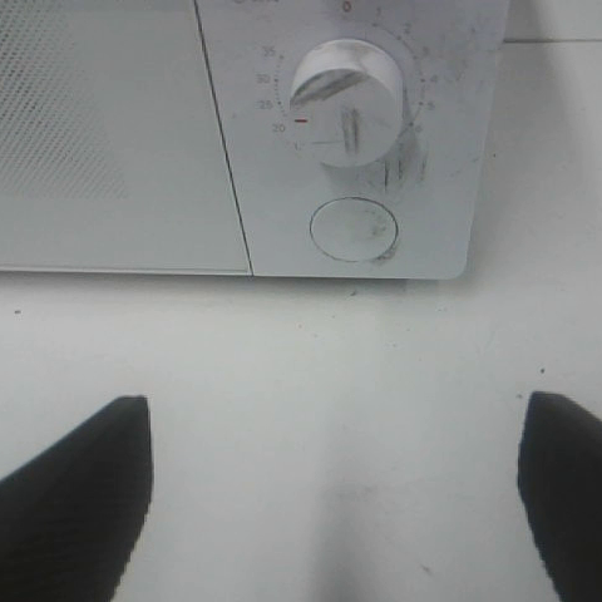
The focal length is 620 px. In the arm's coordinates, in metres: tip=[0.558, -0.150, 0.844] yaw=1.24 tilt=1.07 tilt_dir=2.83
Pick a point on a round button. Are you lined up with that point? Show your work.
Round button: pixel (354, 232)
Spot straight below the gripper: (341, 593)
Offset right in the image ≈ 0.008 m
Offset up in the image ≈ 0.123 m
Image right, in the arm's axes = (cos(yaw), sin(yaw)) = (cos(1.24), sin(1.24)) = (0.325, 0.946)
Image up, in the arm's axes = (-sin(yaw), cos(yaw)) = (-0.946, 0.325)
Move = offset right * image right + offset up * image up = 0.008 * (0.325, 0.946) + 0.123 * (-0.946, 0.325) = (-0.114, 0.048) m
New position = tip + move = (0.558, -0.150) + (-0.114, 0.048) = (0.444, -0.102) m
Distance to move = sqrt((-0.114)^2 + 0.048^2) = 0.124 m
Lined up (within 0.02 m)? 0.124 >= 0.02, so no
